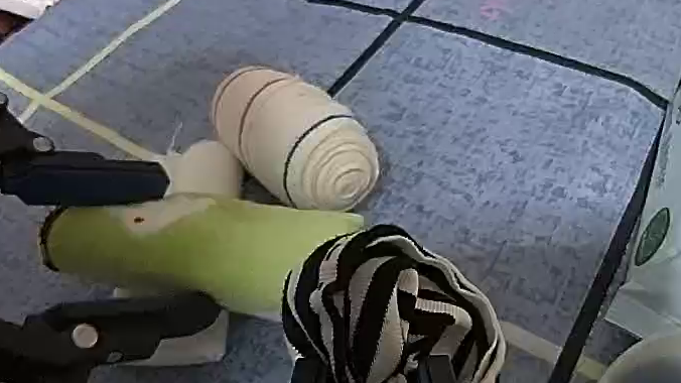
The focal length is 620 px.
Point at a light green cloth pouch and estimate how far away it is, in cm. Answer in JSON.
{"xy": [236, 252], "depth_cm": 18.3}
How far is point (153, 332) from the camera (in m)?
0.171
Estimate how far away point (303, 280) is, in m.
0.123
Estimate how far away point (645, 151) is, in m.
0.271
